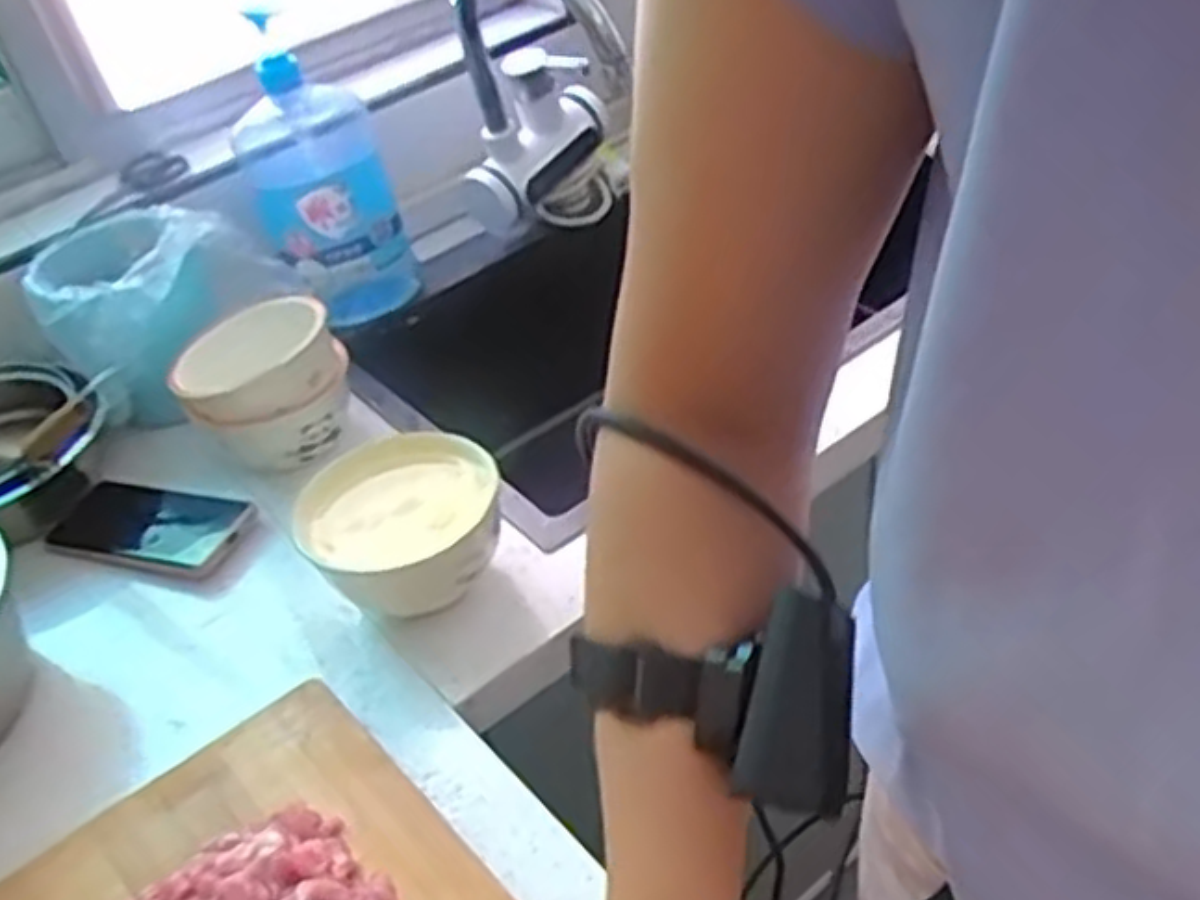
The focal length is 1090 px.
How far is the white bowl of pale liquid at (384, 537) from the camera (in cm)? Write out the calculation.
Edges: (291, 521), (501, 521)
True span: about 14.4 cm
Span in the image = 501 - 291 = 210 px
Distance from the camera = focal length * true span / span in the image = 1090 * 14.4 / 210 = 74.7 cm
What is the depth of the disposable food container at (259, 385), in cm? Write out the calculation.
Edges: (196, 424), (341, 343)
True span: about 13.3 cm
Span in the image = sqrt((341 - 196)^2 + (424 - 343)^2) = 166 px
Distance from the camera = focal length * true span / span in the image = 1090 * 13.3 / 166 = 87.3 cm
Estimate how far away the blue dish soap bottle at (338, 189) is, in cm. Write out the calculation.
Edges: (270, 54), (366, 325)
True span: about 25.8 cm
Span in the image = sqrt((366 - 270)^2 + (325 - 54)^2) = 288 px
Distance from the camera = focal length * true span / span in the image = 1090 * 25.8 / 288 = 97.6 cm
